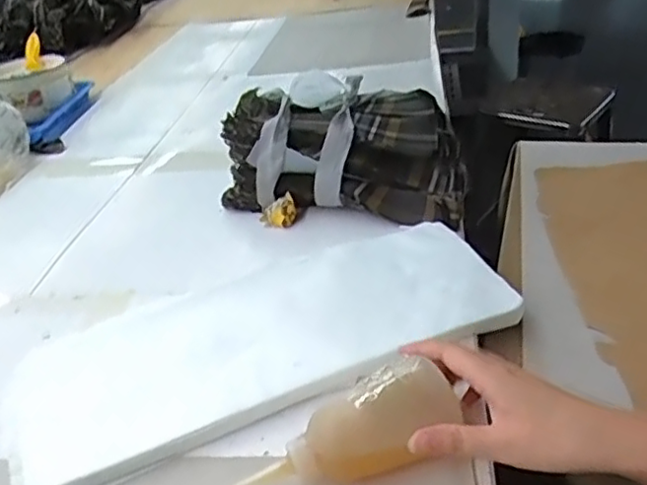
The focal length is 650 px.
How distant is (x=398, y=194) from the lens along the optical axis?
0.73m

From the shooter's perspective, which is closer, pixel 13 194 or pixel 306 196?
pixel 306 196

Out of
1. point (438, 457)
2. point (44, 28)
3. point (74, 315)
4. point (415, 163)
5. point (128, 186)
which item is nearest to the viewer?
point (438, 457)

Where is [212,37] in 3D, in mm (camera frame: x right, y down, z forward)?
(-251, -464, 1477)

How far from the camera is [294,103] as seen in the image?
0.80m

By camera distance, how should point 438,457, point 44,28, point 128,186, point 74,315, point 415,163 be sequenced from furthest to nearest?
point 44,28 > point 128,186 > point 415,163 > point 74,315 > point 438,457

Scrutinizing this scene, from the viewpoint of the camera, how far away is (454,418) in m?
0.43

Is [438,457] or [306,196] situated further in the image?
[306,196]

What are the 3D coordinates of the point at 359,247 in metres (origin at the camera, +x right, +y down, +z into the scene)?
(0.036, 0.005, 0.653)

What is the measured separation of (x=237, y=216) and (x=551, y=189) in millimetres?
372

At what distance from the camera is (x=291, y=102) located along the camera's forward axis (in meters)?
0.80

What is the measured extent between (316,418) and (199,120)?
70.7cm

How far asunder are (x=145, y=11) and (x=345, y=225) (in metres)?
1.35

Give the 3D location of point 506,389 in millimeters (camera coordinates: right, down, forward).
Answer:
(116, 93, 412)

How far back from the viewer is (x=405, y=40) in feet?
4.36

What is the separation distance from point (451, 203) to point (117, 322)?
0.36 meters

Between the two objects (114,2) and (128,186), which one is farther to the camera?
(114,2)

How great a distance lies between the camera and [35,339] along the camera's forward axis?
0.62 meters

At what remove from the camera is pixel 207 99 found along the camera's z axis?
1149mm

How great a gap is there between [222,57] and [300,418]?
1000mm

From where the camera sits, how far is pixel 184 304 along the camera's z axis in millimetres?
636

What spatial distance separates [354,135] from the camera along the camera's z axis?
2.413 feet

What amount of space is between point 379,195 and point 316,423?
351 mm
